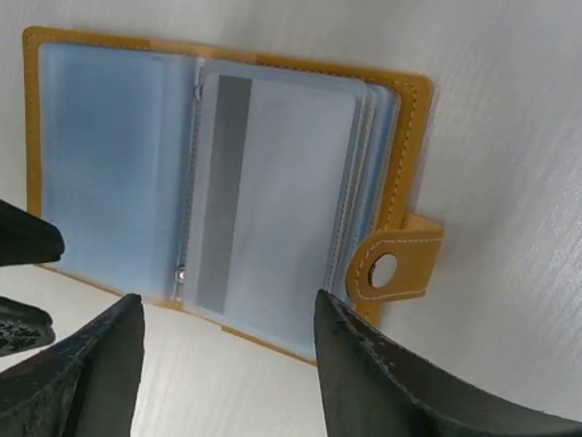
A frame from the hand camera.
Set the gripper width for the card holder at [221, 183]: how wide is it?
9.9 cm
